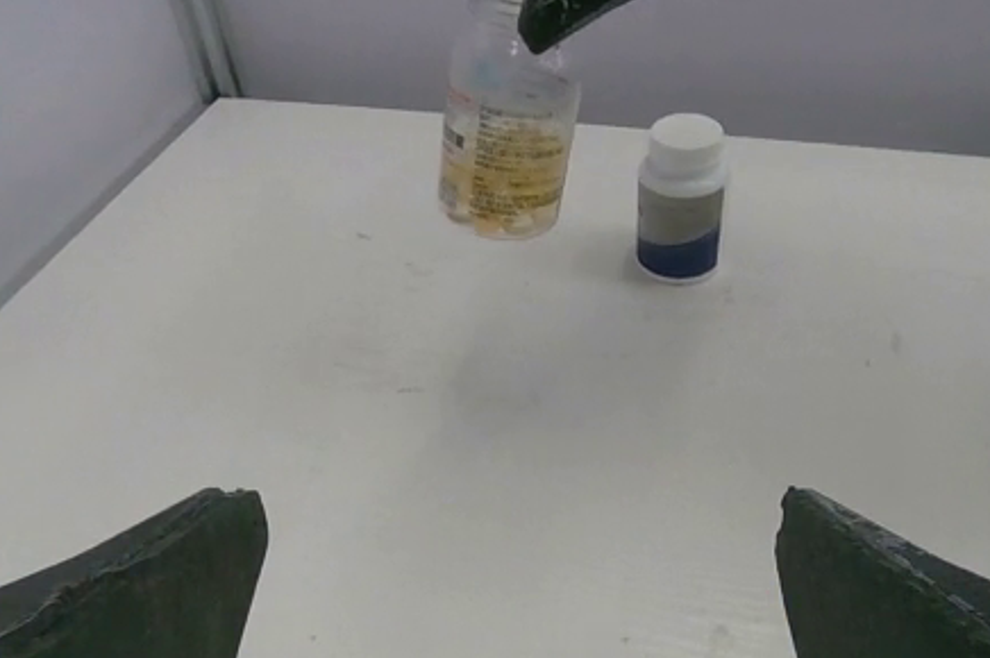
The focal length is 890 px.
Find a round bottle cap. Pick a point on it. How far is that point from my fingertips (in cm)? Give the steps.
Where the fingertips would meet: at (512, 511), depth ~ 14.9 cm
Round bottle cap: at (684, 144), depth ~ 47.2 cm
Ahead = object depth - fingertip depth = 47.2 - 14.9 = 32.3 cm
Right of the fingertips ~ 9.2 cm
Down from the fingertips ~ -15.6 cm
Distance = sqrt(ahead**2 + right**2 + down**2) = sqrt(32.3**2 + 9.2**2 + (-15.6)**2) = 37.0 cm
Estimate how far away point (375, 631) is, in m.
0.38
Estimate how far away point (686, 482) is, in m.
0.42
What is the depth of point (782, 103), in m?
0.66
